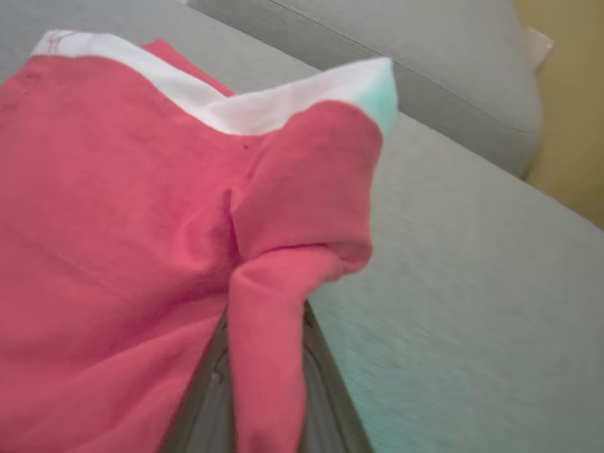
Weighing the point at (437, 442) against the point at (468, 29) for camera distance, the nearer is the point at (437, 442).
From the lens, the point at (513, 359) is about 16.2 centimeters away.
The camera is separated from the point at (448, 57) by 45.8 centimeters.
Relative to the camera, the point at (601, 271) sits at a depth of 24.3 centimeters.
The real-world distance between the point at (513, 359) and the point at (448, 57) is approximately 42.1 centimeters.
